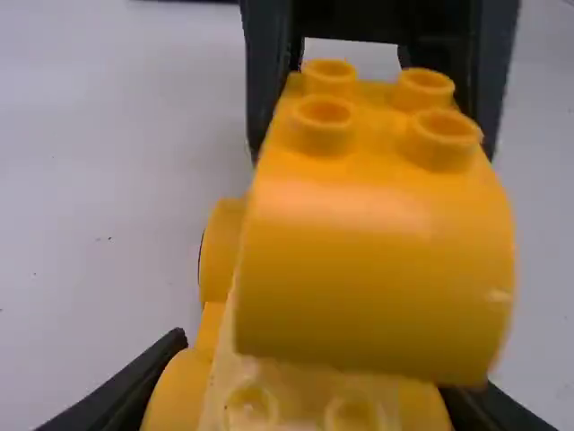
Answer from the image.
Relative to the spot at pixel column 517, row 94, the spot at pixel column 552, row 41 is further back by 7.5 cm.
Between the spot at pixel column 517, row 94 and the spot at pixel column 172, row 256, the distance is 24.1 cm.
Going straight from the spot at pixel column 333, row 14 to the spot at pixel column 555, row 375 covers 13.5 cm.
